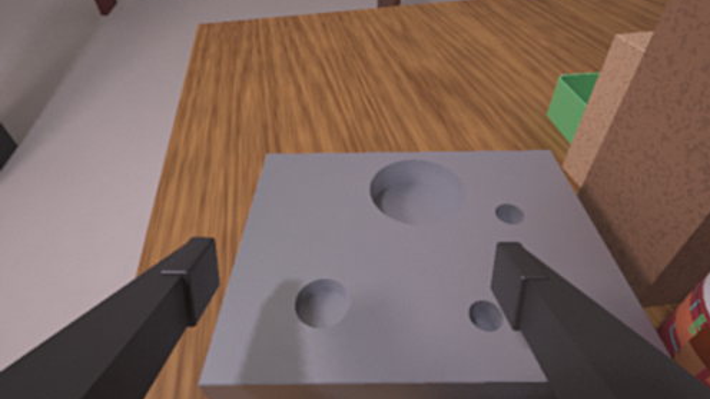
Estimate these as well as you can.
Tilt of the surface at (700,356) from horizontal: 90 degrees
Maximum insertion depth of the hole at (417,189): 2 cm
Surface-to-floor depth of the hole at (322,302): 1 cm
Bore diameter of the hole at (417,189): 5 cm
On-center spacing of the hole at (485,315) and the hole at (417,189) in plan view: 8 cm
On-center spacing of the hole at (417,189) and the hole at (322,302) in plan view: 9 cm
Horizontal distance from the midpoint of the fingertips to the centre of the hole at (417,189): 9 cm
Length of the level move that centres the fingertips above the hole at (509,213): 10 cm
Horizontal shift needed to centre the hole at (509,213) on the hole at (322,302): 11 cm
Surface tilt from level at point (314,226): 0 degrees
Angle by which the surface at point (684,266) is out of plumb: 0 degrees
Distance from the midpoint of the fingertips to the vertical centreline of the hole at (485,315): 5 cm
